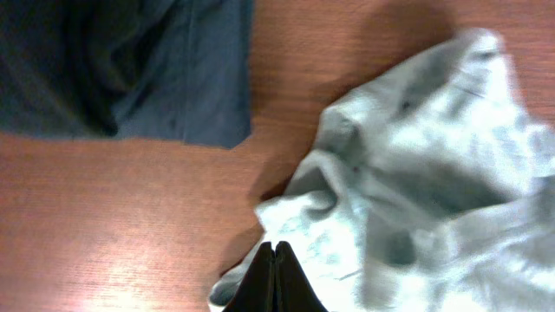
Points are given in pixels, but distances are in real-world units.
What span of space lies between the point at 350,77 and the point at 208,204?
0.425 feet

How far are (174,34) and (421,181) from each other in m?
0.172

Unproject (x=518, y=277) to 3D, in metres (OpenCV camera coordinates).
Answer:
(0.171, 0.086, 0.199)

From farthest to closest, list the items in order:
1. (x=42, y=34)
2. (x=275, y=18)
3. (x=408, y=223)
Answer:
(x=408, y=223)
(x=275, y=18)
(x=42, y=34)

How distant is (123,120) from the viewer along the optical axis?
0.136 metres

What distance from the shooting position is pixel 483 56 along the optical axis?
163mm

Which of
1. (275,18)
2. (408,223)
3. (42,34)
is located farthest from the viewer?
(408,223)

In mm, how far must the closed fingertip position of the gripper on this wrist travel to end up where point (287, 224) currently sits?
91

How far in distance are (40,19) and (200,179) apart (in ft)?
0.392

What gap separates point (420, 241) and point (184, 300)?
184 mm

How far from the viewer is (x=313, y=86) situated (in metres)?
0.178

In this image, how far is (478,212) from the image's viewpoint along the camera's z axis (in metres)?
0.188

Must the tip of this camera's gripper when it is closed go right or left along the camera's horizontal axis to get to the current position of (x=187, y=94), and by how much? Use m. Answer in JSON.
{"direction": "left", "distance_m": 0.042}

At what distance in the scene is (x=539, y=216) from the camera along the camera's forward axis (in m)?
0.193

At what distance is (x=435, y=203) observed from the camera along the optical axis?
0.190 meters

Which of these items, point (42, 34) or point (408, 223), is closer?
point (42, 34)

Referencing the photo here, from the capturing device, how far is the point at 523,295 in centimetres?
20.1

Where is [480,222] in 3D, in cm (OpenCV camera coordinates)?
(13.8, 4.5, 19.0)

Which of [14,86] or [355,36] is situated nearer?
[14,86]

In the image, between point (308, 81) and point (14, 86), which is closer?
point (14, 86)

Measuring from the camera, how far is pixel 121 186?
0.197m

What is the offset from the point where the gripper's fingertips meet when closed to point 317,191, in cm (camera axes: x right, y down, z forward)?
(2.6, -1.2, 8.6)

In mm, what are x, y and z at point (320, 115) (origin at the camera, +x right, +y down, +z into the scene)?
(27, -27, 183)

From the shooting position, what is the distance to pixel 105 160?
19.2cm

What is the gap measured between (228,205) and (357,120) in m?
0.106

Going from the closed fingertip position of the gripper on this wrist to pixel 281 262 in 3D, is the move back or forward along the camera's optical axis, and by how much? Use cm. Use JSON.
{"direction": "back", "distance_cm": 1.9}
